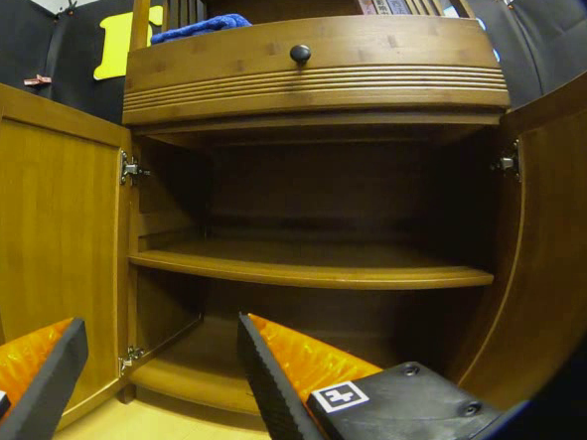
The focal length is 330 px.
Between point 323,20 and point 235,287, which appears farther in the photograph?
point 235,287

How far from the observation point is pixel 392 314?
30.72 inches

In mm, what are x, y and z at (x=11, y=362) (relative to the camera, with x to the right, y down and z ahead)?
(-92, 67, 72)

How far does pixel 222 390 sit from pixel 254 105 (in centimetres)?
56.7

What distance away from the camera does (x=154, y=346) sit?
590 mm

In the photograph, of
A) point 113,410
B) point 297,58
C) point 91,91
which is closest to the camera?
point 297,58

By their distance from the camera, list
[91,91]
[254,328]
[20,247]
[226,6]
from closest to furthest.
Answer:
1. [254,328]
2. [20,247]
3. [226,6]
4. [91,91]

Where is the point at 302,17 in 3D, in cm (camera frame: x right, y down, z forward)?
(8.4, -60.6, 72.2)

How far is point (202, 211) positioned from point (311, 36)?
0.527 metres

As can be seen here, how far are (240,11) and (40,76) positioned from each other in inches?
30.36

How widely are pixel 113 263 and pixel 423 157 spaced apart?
0.718 m

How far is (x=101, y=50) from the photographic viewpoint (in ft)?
2.732

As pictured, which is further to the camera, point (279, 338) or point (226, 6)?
point (226, 6)

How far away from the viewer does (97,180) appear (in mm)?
364

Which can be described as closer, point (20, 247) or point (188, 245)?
point (20, 247)

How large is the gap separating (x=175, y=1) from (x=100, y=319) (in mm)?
824

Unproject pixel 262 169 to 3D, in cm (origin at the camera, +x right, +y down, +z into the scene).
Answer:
(-7.5, -14.3, 79.0)

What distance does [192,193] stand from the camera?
689 mm

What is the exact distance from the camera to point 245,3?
2.434 ft

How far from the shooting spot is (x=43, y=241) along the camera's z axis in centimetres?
27.6

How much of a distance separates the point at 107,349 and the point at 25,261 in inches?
10.37

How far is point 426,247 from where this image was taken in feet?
2.093

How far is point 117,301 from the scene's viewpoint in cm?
43.5
